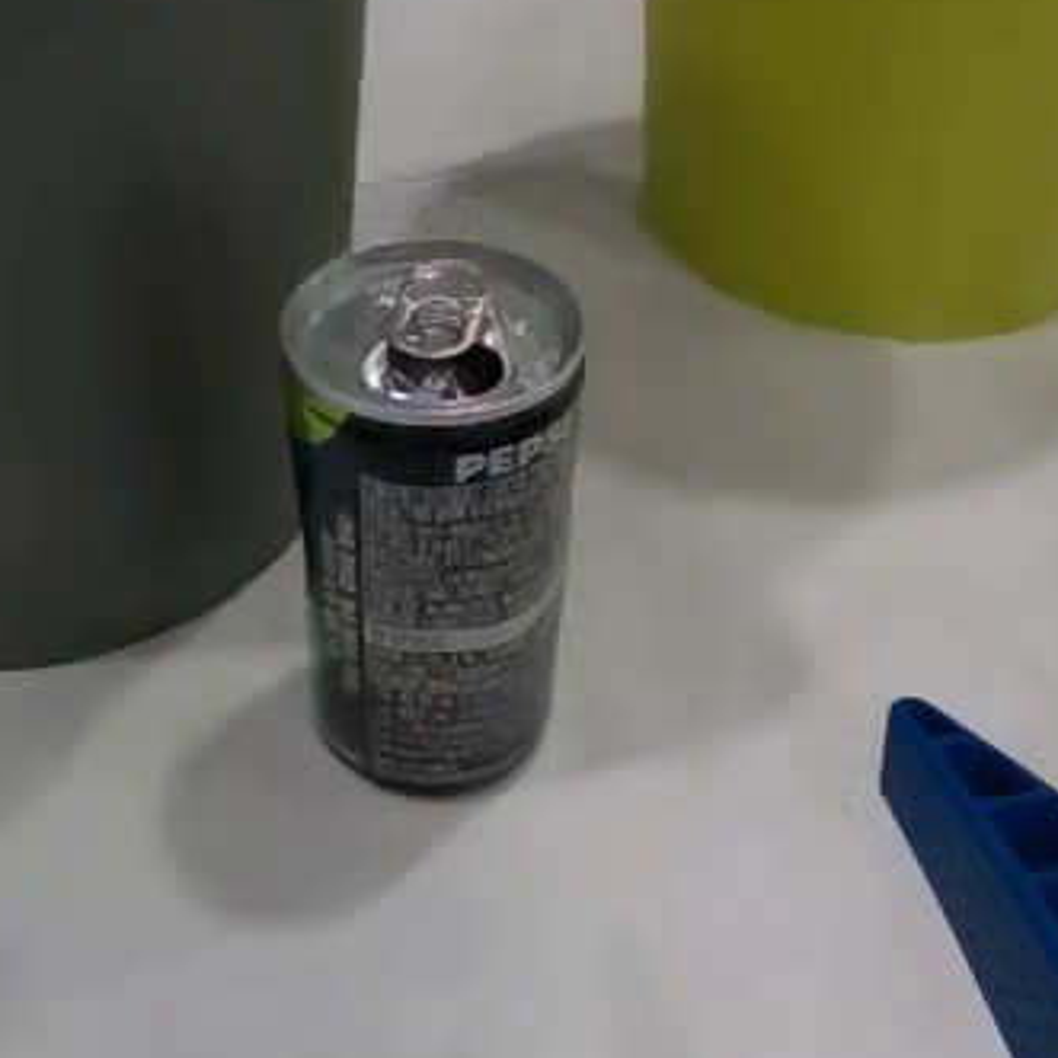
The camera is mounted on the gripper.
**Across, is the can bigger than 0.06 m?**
Nope.

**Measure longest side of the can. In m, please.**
0.111

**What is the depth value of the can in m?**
0.208

